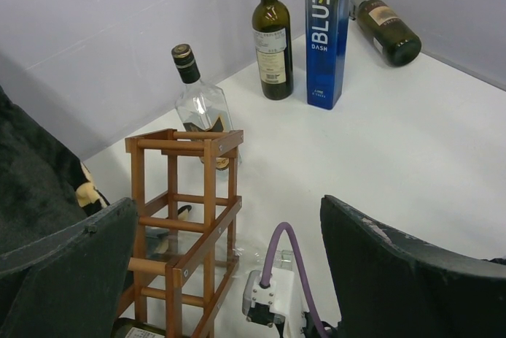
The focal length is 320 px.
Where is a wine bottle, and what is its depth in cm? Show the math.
Position in the image: (202, 108)
Edge pixels: (185, 44), (207, 131)
Apparent span = sqrt((207 - 185)^2 + (131 - 44)^2) = 90 px
Real span ≈ 13.7 cm
Distance from the camera = focal length * real span / apparent span = 320 * 13.7 / 90 = 48.7 cm
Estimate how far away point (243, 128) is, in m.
0.708
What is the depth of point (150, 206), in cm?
47.4
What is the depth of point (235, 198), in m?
0.492
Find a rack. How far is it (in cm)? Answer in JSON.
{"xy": [210, 146], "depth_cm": 37.5}
